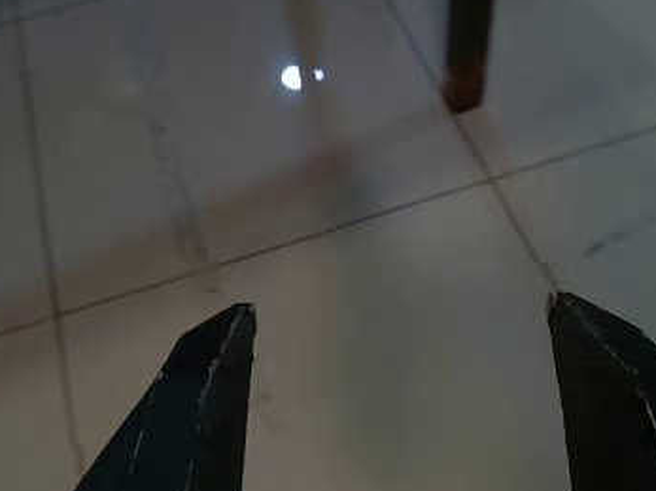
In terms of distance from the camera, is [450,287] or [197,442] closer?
[197,442]

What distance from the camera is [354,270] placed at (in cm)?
91.9

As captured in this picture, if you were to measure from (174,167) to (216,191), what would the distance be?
0.07 metres

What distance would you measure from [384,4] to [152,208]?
464 mm

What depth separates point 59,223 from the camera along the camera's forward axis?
3.235 feet

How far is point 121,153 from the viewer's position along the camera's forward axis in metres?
1.03

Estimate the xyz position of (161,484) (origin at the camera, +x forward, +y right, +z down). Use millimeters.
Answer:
(73, -16, 23)

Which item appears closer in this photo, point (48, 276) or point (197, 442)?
point (197, 442)

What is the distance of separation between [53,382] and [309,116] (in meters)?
0.46

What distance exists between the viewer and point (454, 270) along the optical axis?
0.91m

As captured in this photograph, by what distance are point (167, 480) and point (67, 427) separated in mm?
845

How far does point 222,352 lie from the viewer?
0.10 m

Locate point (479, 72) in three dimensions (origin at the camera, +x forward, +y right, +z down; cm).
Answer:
(97.2, 19.0, -21.8)

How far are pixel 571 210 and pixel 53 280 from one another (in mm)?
636

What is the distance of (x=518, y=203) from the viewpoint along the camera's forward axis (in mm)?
946

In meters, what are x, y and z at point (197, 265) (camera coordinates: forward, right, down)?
(0.940, -0.159, 0.025)

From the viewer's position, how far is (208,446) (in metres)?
0.08

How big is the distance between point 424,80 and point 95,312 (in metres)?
0.53

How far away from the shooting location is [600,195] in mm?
940

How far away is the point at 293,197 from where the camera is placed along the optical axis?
977 mm
